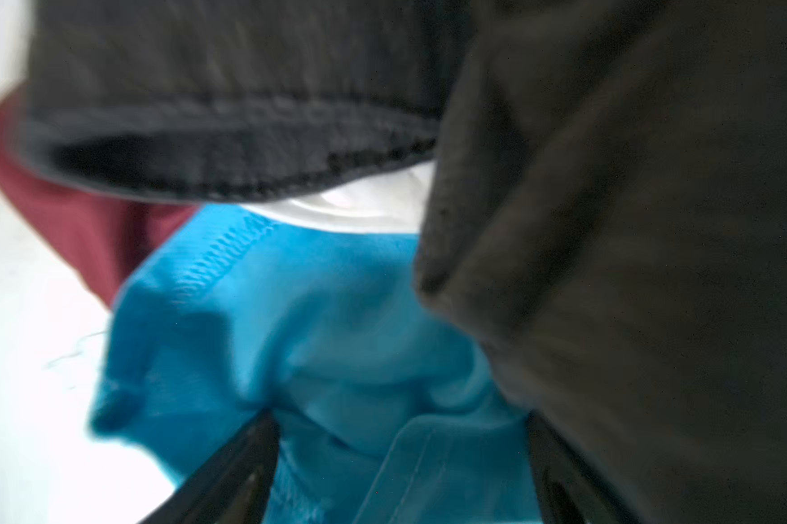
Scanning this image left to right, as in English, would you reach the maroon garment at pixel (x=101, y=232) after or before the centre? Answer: before
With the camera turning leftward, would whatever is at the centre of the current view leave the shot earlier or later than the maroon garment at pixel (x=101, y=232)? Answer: earlier
